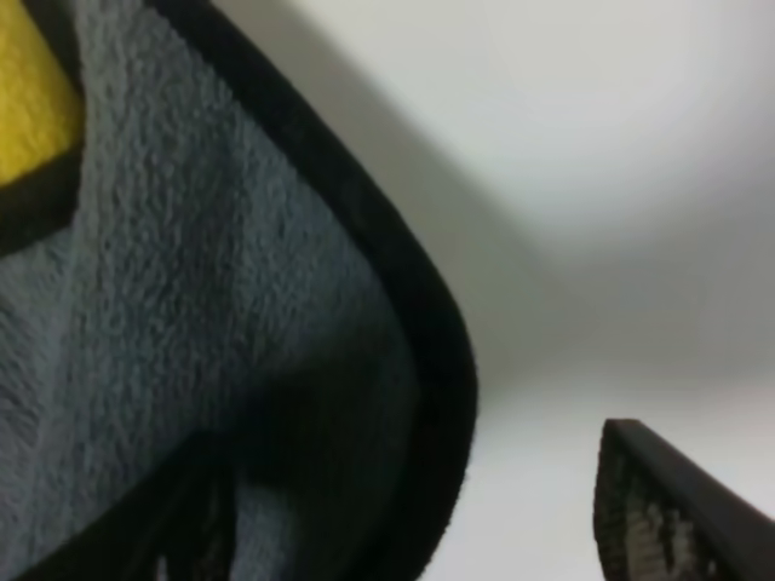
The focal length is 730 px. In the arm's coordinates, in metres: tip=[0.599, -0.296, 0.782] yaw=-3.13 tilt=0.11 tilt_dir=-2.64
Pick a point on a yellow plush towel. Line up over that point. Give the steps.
Yellow plush towel: pixel (41, 108)
Spot straight below the gripper: (386, 366)
Offset right in the image ≈ -0.055 m
Offset up in the image ≈ 0.058 m
Image right, in the arm's axes = (cos(yaw), sin(yaw)) = (cos(-3.13), sin(-3.13)) = (-1.000, -0.012)
Image up, in the arm's axes = (-sin(yaw), cos(yaw)) = (0.012, -1.000)
Move = offset right × image right + offset up × image up = -0.055 × (-1.000, -0.012) + 0.058 × (0.012, -1.000) = (0.056, -0.057) m
Goal = tip + move = (0.599, -0.296) + (0.056, -0.057) = (0.655, -0.353) m
Distance to move = √(0.056² + (-0.057)²) = 0.080 m
Lined up to begin with (within 0.02 m)? 0.080 ≥ 0.02, so no
